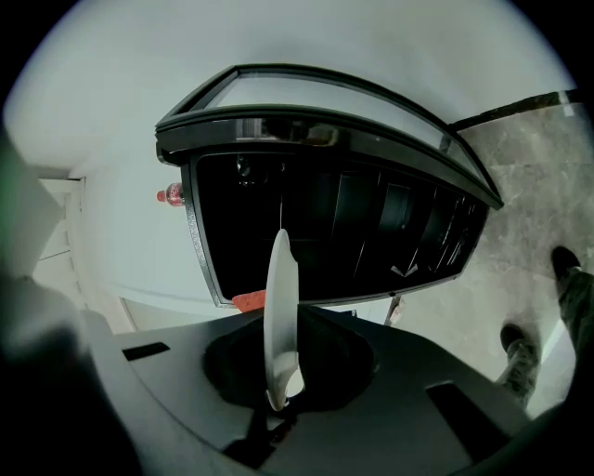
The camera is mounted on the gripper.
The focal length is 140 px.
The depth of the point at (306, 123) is 14.3 centimeters.
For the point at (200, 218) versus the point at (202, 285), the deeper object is the point at (202, 285).
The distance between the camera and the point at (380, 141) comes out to 15.9 centimeters.
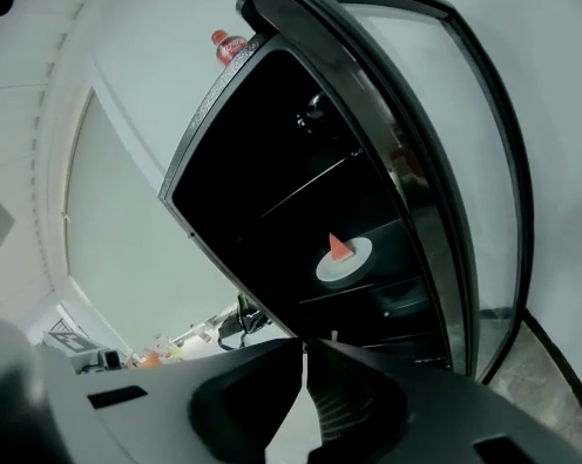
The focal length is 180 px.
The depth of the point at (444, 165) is 9.5 centimeters.
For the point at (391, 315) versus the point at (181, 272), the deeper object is the point at (181, 272).
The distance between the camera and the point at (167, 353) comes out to 147.8 centimeters.
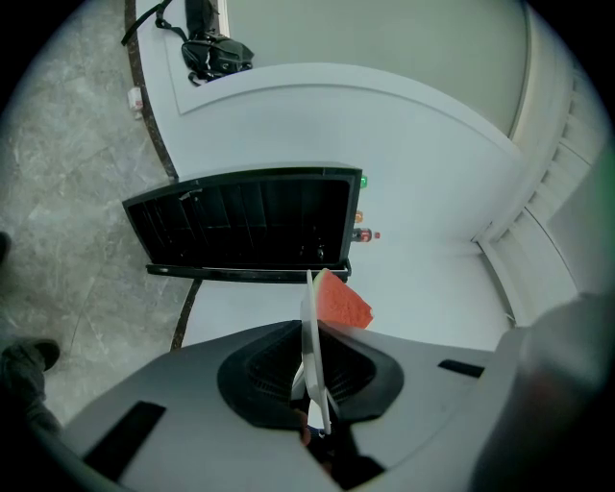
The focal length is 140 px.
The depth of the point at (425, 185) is 66.7 centimeters.
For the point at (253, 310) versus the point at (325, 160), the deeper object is the point at (253, 310).
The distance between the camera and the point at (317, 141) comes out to 57.5 centimeters.
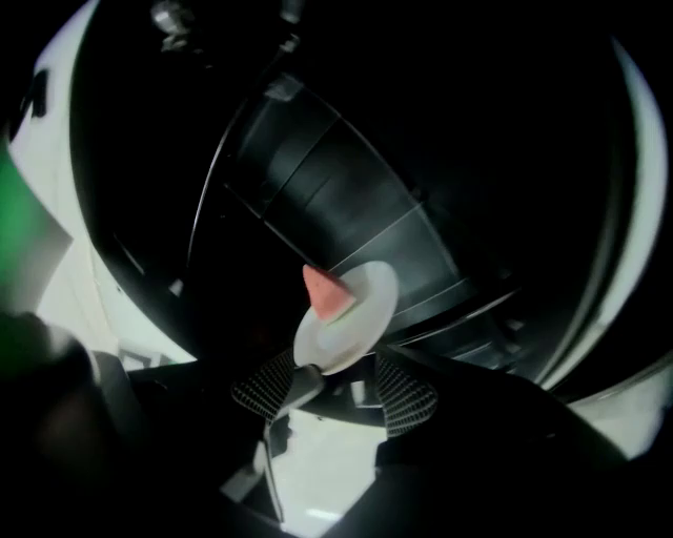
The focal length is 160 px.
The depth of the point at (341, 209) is 31.5 centimeters.
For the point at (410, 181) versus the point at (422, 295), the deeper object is the point at (422, 295).
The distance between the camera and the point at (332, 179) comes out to 28.2 centimeters.
